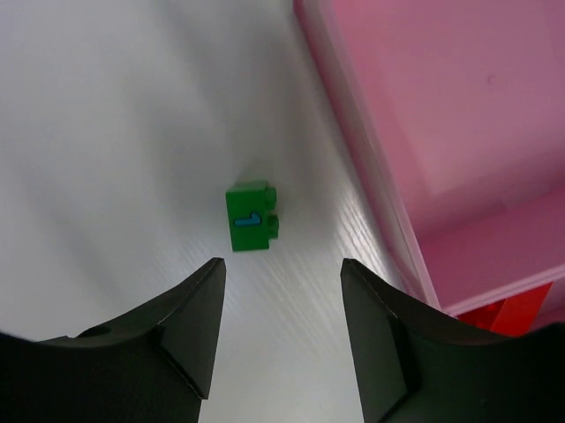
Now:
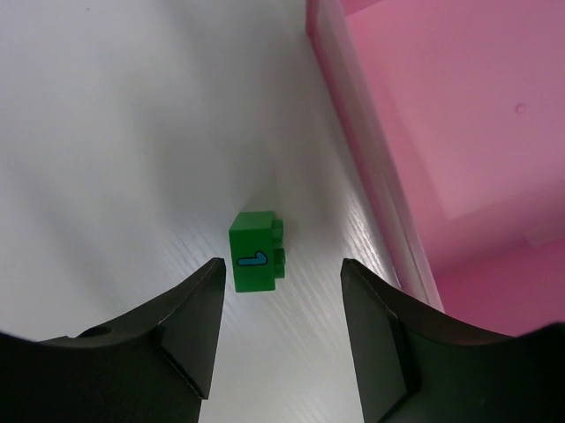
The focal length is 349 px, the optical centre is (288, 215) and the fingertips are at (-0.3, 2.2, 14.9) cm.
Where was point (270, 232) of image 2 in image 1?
[264, 194]
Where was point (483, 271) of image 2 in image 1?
[464, 237]
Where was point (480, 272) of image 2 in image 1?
[462, 238]
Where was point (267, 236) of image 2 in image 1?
[260, 198]
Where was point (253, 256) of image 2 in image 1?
[248, 217]
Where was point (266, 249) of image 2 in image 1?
[260, 210]
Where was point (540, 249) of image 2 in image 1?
[515, 212]
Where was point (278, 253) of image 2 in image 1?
[272, 217]
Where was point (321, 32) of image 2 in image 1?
[308, 12]
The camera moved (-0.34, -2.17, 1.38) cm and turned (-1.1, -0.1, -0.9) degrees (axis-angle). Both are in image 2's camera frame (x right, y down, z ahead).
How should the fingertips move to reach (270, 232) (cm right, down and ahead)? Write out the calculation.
In image 1: (264, 194)
Lens distortion: small
Without the rotation = (264, 194) rotated by (1.1, 0.1, 0.9) degrees = (265, 187)
Parallax in y = 187 − 232 = -45 px
Pixels from centre = 187 − 215 = -28 px
Depth = (focal length × move down − pixels from centre × move ahead) ÷ parallax = (349 × (-2.17) − (-28) × 1.38) ÷ (-45) = (-757.33 − (-38.64)) ÷ (-45) = -718.69 ÷ (-45) = 16.0 cm
Right of the camera = (x − centre x) × depth ÷ focal length = (270 − 288) × 16.0 ÷ 349 = -0.8 cm
Down from the camera = (y − centre y) × depth ÷ focal length = (232 − 215) × 16.0 ÷ 349 = 0.8 cm
From the fingertips = (right, down, depth) − fingertips = (-0.8, 0.8, 16.0) − (-0.3, 2.2, 14.9) = (-0.5, -1.4, 1.1) cm
Between the fingers? no
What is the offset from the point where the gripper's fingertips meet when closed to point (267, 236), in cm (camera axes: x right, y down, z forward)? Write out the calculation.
In image 1: (260, 198)
Lens distortion: small
Without the rotation = (260, 198) rotated by (1.1, 0.1, 0.9) degrees = (261, 191)
Parallax in y = 191 − 236 = -45 px
Pixels from centre = 191 − 215 = -24 px
Depth = (focal length × move down − pixels from centre × move ahead) ÷ parallax = (349 × (-2.17) − (-24) × 1.38) ÷ (-45) = (-757.33 − (-33.12)) ÷ (-45) = -724.21 ÷ (-45) = 16.1 cm
Right of the camera = (x − centre x) × depth ÷ focal length = (267 − 288) × 16.1 ÷ 349 = -1.0 cm
Down from the camera = (y − centre y) × depth ÷ focal length = (236 − 215) × 16.1 ÷ 349 = 1.0 cm
From the fingertips = (right, down, depth) − fingertips = (-1.0, 1.0, 16.1) − (-0.3, 2.2, 14.9) = (-0.7, -1.2, 1.2) cm
Between the fingers? no
